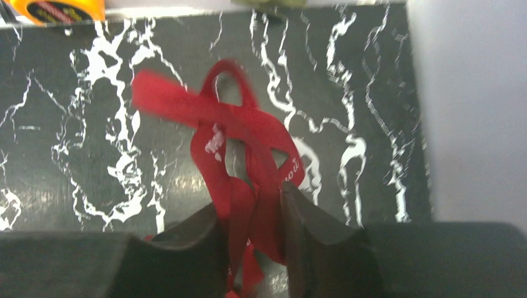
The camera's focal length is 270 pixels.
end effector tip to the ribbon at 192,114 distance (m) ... 0.09
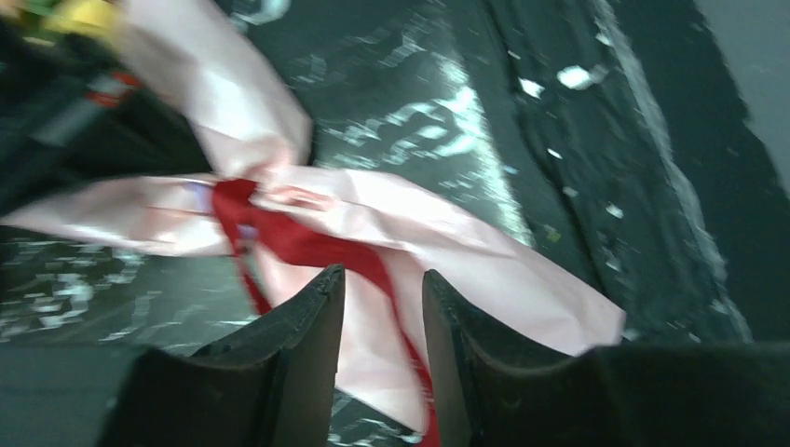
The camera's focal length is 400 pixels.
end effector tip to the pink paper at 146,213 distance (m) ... 0.18
